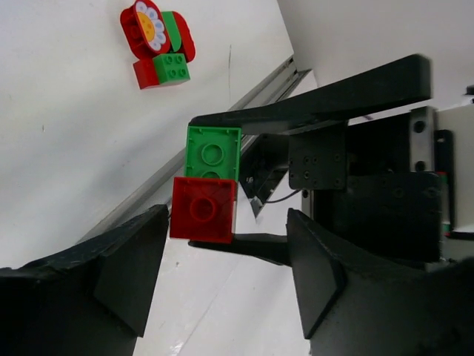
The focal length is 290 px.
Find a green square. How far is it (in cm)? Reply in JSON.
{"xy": [212, 147], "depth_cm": 17.1}
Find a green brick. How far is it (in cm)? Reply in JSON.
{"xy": [170, 66], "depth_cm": 35.4}
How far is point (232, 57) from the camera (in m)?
0.501
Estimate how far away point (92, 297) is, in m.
0.074
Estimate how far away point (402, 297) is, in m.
0.047
